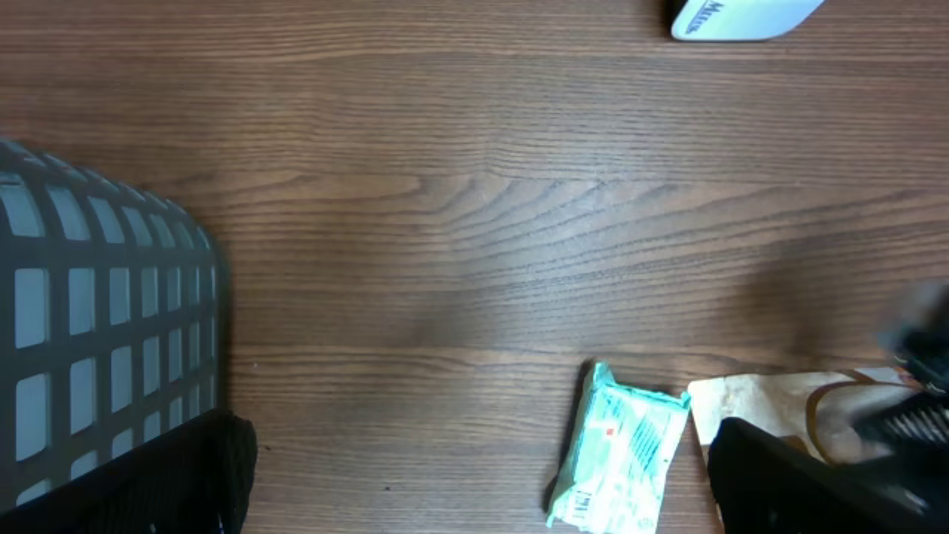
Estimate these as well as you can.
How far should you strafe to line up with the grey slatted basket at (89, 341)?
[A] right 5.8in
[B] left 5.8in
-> B
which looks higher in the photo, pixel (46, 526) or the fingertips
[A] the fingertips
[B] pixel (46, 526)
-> A
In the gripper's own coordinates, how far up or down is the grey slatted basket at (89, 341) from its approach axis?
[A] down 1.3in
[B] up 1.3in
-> A
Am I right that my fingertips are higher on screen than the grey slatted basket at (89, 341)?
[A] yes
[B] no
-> B
